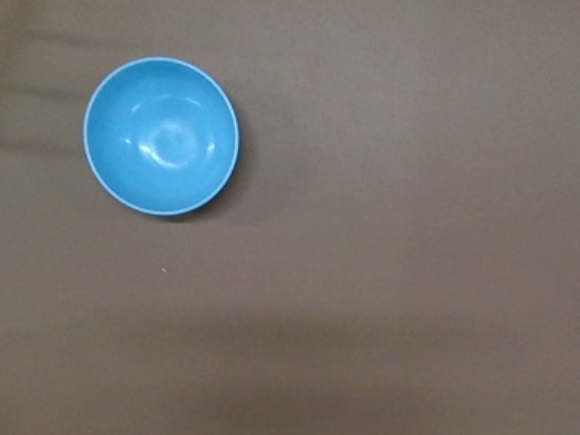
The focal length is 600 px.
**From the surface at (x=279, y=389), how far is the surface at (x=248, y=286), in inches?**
roughly 4.3 inches

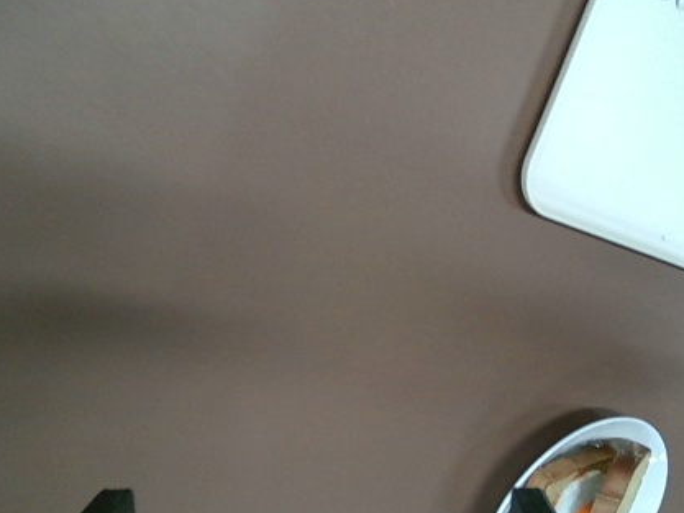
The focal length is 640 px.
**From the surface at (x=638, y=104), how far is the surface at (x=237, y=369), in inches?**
roughly 13.9 inches

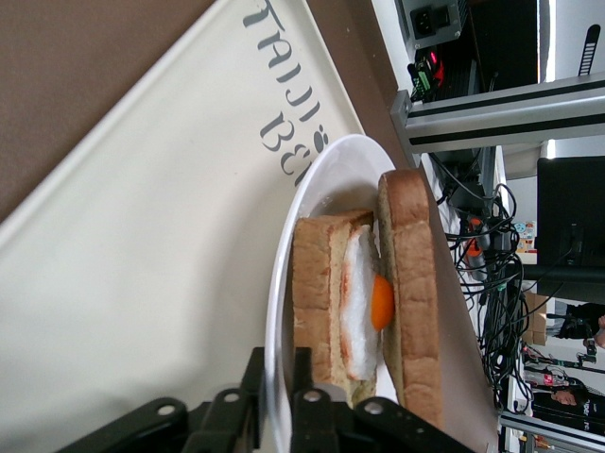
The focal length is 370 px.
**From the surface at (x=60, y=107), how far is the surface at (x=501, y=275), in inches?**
roughly 32.9 inches

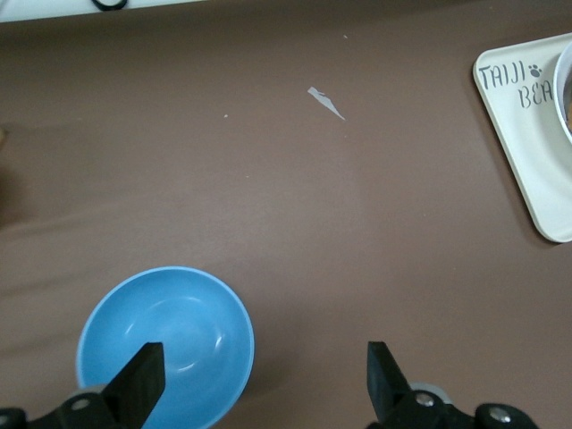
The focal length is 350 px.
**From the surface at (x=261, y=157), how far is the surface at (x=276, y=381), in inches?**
roughly 8.9 inches

